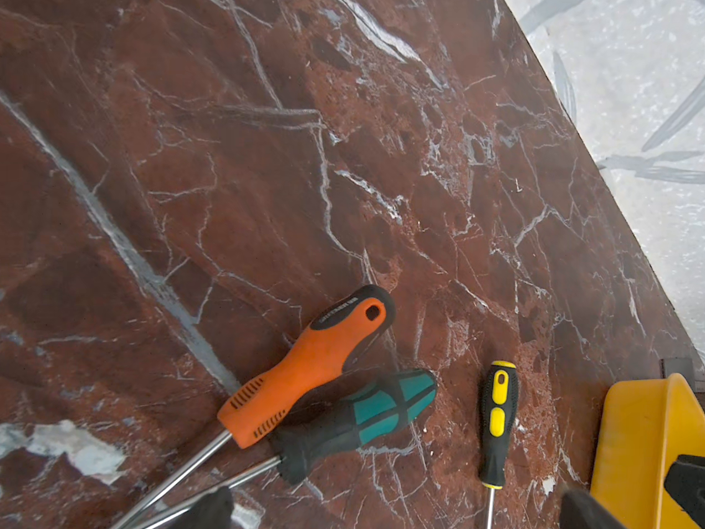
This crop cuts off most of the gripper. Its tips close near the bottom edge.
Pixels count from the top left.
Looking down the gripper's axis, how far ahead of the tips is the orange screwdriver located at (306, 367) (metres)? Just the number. 0.081
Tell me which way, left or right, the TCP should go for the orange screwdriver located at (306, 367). left
